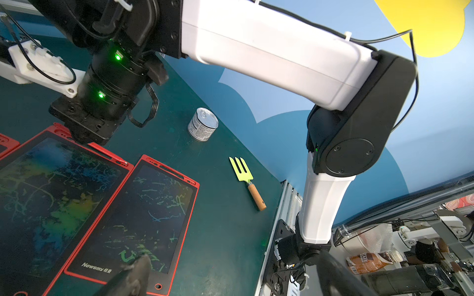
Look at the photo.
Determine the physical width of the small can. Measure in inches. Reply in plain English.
It's about 2.7 inches across.
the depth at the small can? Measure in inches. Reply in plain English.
17.9 inches or so.
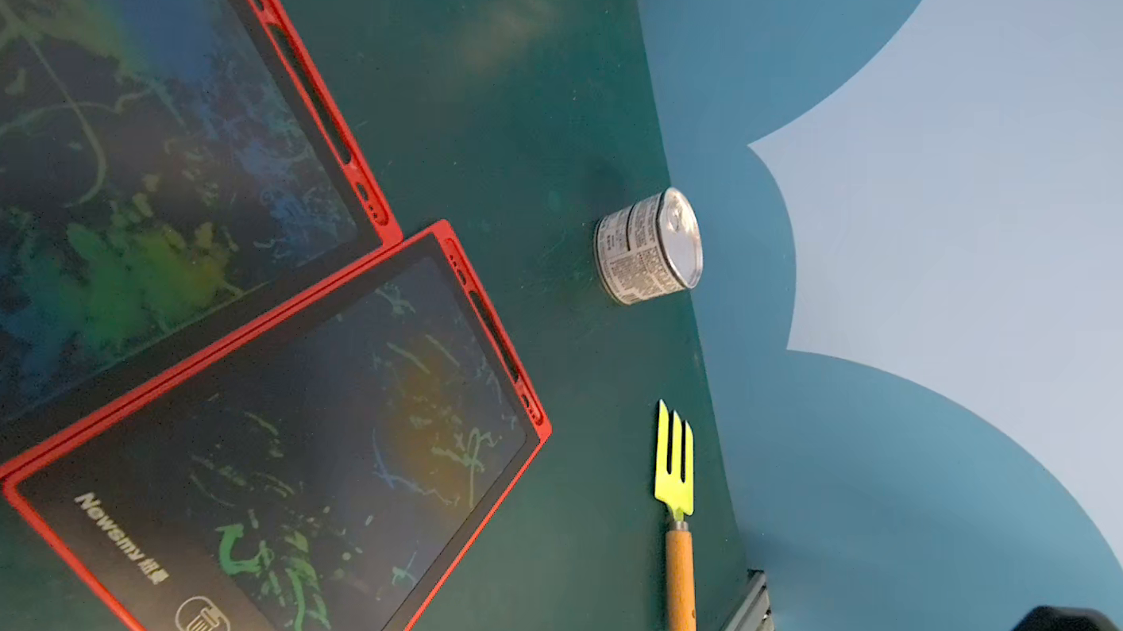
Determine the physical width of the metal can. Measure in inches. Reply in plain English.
It's about 3.4 inches across.
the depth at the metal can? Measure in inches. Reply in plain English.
15.6 inches or so.
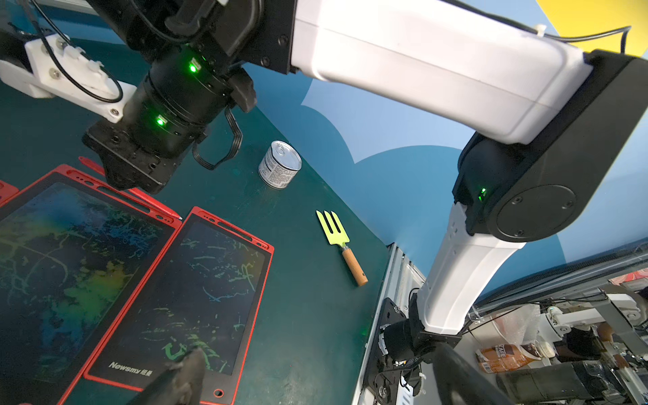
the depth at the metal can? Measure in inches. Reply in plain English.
17.4 inches or so.
